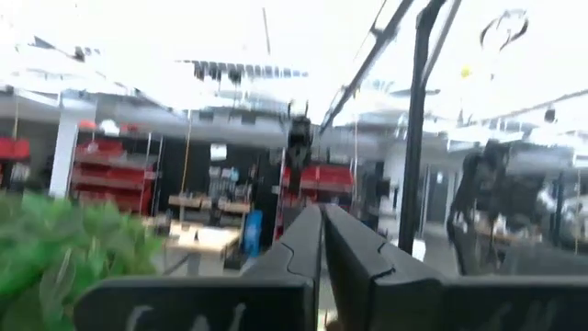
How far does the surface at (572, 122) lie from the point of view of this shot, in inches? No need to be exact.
128 inches
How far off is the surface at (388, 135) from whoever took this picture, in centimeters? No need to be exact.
406 centimeters
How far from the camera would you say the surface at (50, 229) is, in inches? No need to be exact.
11 inches
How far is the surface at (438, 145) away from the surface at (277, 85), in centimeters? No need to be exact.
257 centimeters
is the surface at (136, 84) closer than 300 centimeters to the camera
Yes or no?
no
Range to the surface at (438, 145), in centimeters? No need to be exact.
449 centimeters
